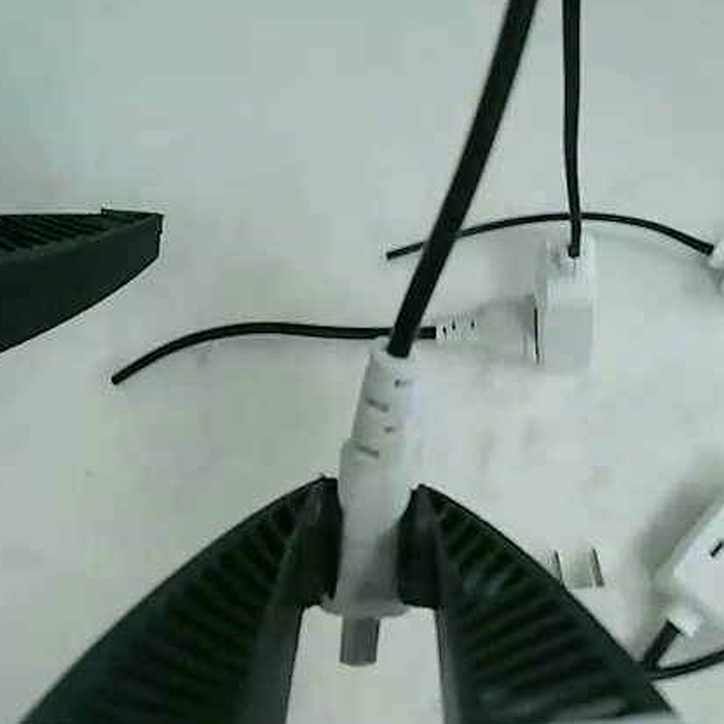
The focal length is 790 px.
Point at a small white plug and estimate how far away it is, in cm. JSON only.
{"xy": [564, 280], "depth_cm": 25.8}
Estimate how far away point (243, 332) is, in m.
0.321
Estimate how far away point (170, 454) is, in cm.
30.0
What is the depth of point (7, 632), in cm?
27.4
